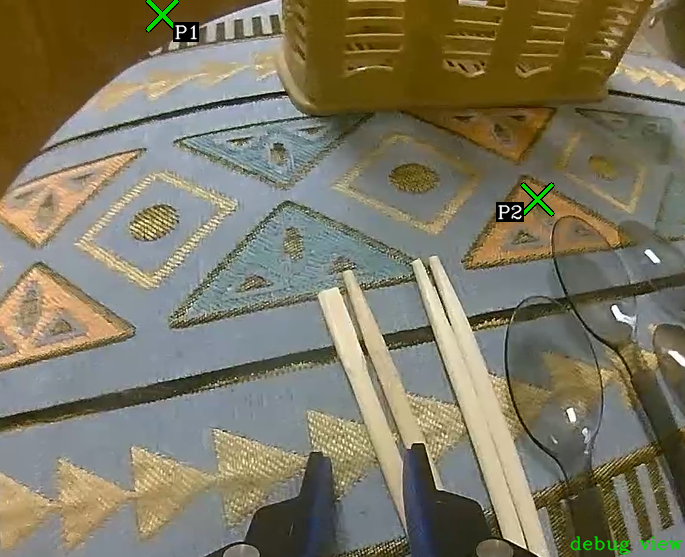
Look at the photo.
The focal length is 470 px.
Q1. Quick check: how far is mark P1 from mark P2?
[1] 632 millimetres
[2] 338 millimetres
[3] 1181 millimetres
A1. 3

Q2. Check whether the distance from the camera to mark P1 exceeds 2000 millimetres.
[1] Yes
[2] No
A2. 2

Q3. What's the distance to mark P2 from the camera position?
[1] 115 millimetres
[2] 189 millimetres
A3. 2

